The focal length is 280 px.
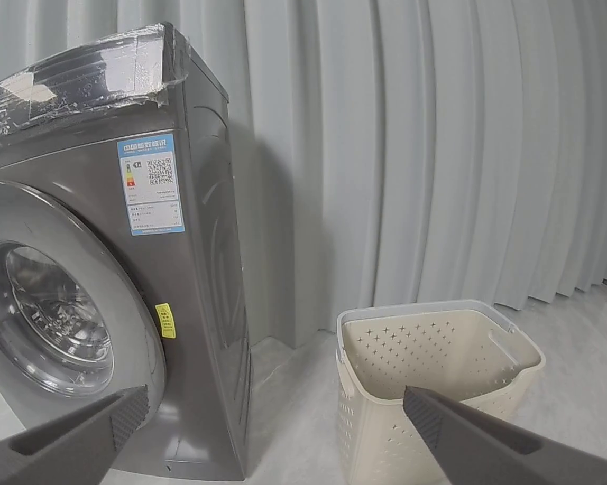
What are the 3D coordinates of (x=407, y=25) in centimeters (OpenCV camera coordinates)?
(33.5, -66.4, 70.0)

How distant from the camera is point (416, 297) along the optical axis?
1.014 m

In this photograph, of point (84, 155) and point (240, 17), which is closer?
point (84, 155)

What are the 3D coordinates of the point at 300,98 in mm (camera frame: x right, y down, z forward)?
(-3, -415, 743)

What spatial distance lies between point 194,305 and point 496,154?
1093mm

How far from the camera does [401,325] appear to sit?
619 mm

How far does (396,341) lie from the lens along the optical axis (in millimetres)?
630

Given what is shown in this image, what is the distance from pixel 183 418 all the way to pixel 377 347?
1.480ft

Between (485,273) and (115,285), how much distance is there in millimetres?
1235

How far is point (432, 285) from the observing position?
100.3cm

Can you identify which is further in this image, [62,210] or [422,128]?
[422,128]

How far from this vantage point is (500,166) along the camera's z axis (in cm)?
89.8

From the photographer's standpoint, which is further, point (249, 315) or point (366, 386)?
point (249, 315)

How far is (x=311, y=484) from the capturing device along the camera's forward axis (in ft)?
1.652

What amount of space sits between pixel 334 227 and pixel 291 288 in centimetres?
24.9

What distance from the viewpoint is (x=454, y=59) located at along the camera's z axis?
76.0 centimetres

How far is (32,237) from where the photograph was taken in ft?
0.861

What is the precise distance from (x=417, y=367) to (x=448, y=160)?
67.0 cm

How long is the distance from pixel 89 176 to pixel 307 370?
2.778ft

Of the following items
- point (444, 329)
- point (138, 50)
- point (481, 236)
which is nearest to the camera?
point (138, 50)

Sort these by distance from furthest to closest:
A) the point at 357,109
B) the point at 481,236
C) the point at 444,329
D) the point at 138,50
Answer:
the point at 481,236 > the point at 357,109 > the point at 444,329 > the point at 138,50

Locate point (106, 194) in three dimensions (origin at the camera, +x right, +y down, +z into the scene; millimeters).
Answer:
(-228, -58, 270)

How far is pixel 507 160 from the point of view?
884mm
